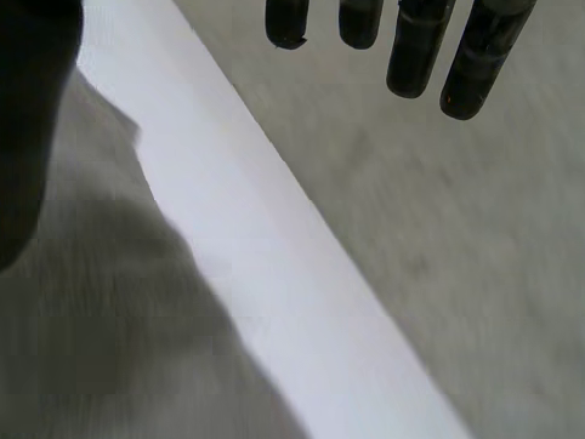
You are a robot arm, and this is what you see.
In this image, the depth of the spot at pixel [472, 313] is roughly 63.1cm.
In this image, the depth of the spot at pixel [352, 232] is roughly 68.9cm.
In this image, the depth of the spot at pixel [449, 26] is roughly 63.6cm.
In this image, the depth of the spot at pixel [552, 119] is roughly 59.3cm.
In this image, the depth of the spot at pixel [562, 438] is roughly 59.4cm.
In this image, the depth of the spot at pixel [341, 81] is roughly 69.2cm.
